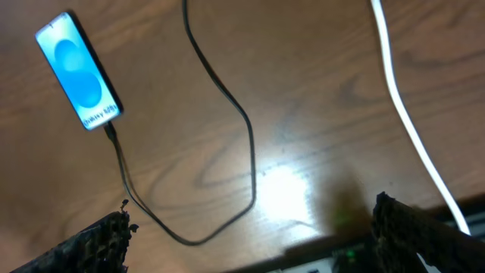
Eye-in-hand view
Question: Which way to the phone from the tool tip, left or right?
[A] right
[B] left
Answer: B

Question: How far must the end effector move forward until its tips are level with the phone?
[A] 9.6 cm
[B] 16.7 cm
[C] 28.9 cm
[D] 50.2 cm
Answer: C

